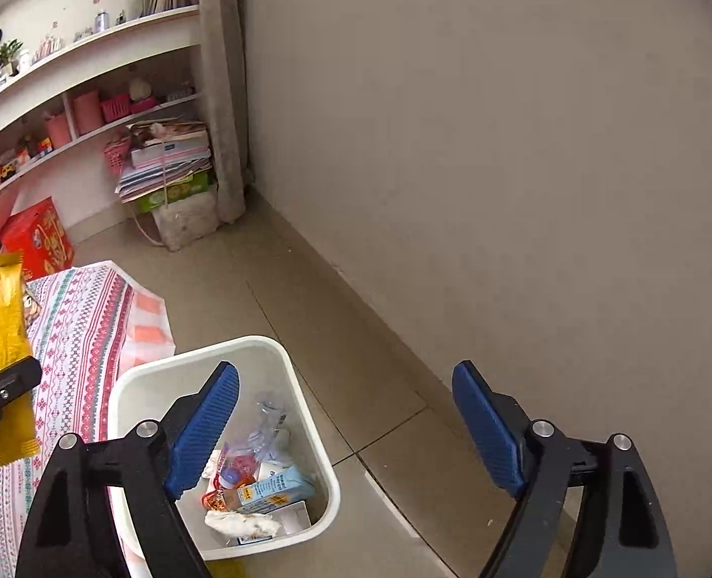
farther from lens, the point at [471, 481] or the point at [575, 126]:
the point at [471, 481]
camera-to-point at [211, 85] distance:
647 mm
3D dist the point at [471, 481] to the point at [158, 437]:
525 mm
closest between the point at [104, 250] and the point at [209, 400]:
the point at [209, 400]
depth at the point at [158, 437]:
64 mm
